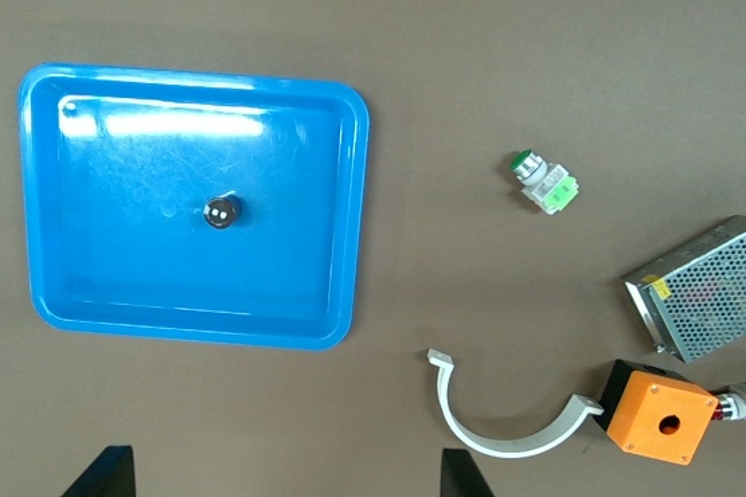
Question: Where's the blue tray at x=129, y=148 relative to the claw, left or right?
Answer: Left

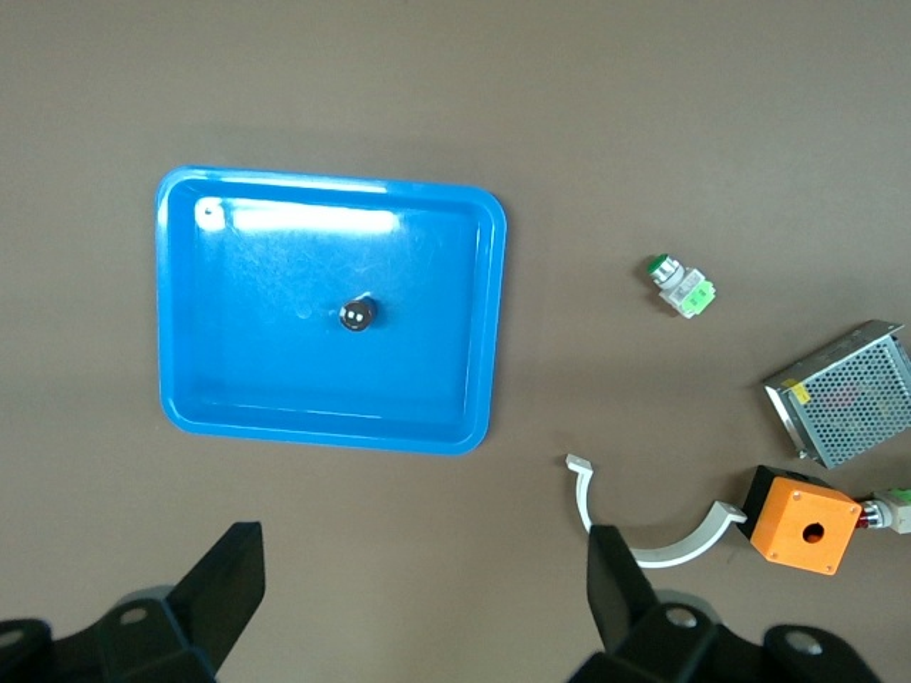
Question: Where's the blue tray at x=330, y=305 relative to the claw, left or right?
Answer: Left

